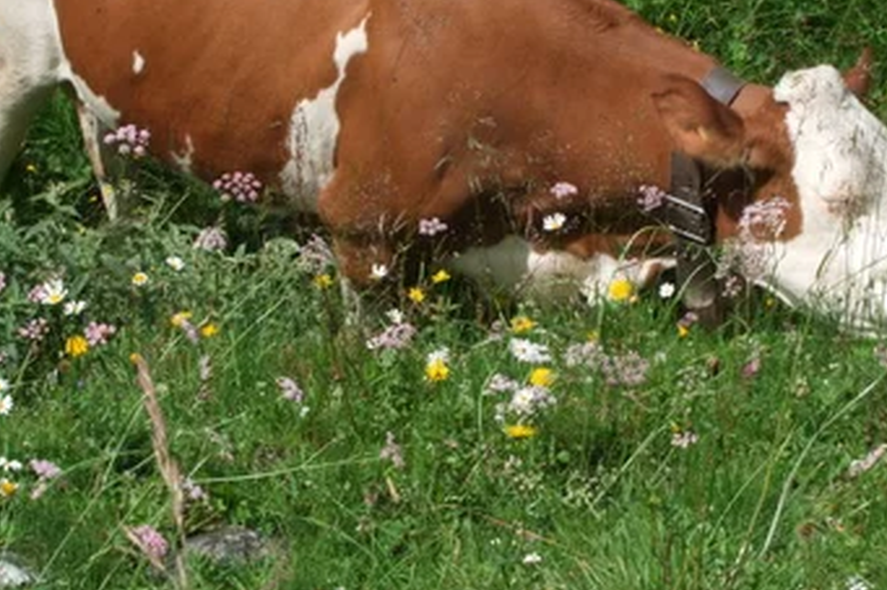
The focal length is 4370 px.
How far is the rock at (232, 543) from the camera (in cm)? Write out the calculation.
Opposite edges: (185, 546), (279, 546)
Actual span ~ 16.7 cm
Span in pixels = 279 - 185 = 94 px
Depth = focal length * actual span / span in pixels = 4370 * 16.7 / 94 = 776.4 cm
